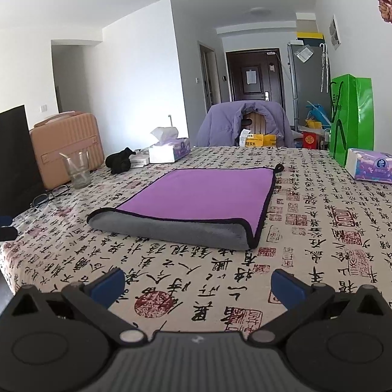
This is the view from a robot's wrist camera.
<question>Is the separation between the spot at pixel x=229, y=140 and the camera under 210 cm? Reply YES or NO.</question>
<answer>YES</answer>
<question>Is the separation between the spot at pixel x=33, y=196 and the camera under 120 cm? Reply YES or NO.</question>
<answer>YES</answer>
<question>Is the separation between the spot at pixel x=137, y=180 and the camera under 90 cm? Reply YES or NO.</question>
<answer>YES</answer>
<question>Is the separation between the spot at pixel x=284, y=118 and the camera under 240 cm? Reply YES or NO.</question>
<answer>YES</answer>
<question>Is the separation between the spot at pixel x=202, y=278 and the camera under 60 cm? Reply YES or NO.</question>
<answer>YES</answer>
